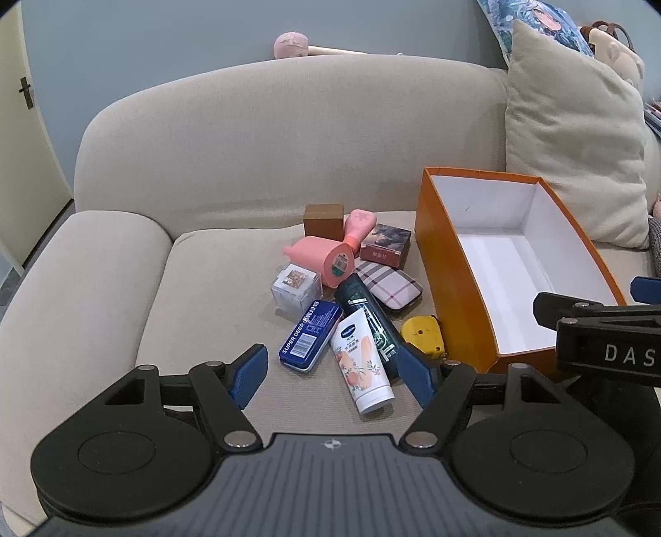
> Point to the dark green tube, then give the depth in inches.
371,314, 14 inches
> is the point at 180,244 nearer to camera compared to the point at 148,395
No.
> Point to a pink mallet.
289,46
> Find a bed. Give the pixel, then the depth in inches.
Not in view.
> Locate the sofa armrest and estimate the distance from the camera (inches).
83,264, 15 inches
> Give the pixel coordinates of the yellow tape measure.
424,333
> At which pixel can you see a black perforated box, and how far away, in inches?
No black perforated box in this image.
